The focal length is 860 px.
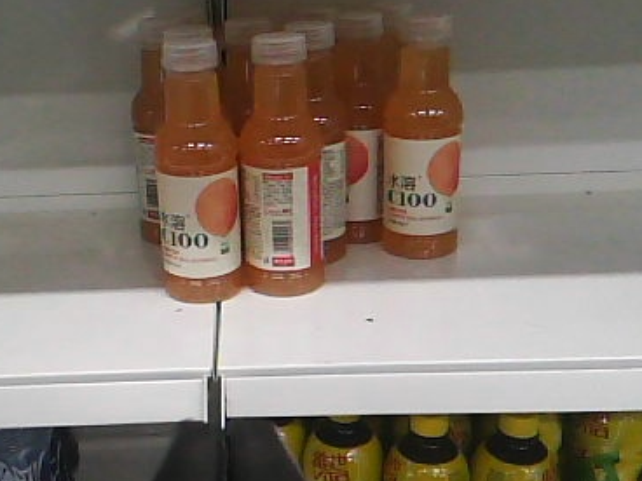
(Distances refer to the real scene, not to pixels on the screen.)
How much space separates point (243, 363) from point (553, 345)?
21.3 centimetres

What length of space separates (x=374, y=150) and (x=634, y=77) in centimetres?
29.3

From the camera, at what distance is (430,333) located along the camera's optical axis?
2.082ft

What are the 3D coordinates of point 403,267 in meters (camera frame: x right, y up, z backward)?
(0.069, -0.024, -0.743)

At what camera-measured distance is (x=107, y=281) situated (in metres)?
0.72

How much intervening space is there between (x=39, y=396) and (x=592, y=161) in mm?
599

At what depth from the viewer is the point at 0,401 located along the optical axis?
1.851 ft

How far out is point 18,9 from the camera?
81.8 centimetres

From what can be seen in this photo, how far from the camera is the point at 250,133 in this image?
0.65 metres

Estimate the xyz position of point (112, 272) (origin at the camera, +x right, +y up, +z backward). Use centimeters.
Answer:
(-17.7, -2.8, -73.3)

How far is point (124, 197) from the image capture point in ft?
2.88

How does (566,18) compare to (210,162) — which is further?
(566,18)

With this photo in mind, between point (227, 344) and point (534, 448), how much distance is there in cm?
26.6

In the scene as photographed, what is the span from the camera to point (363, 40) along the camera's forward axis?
29.29 inches

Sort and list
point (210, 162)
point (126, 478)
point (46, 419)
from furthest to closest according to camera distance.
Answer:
point (126, 478), point (210, 162), point (46, 419)

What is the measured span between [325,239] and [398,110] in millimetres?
121

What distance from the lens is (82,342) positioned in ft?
2.03

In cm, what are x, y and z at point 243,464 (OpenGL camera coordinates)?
(-0.9, -2.7, -10.2)

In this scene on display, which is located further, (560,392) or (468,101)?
(468,101)

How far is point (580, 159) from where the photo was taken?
91.0cm

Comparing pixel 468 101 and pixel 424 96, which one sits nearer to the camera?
pixel 424 96

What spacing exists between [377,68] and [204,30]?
16.8 cm

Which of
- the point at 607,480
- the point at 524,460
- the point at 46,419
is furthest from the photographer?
the point at 607,480
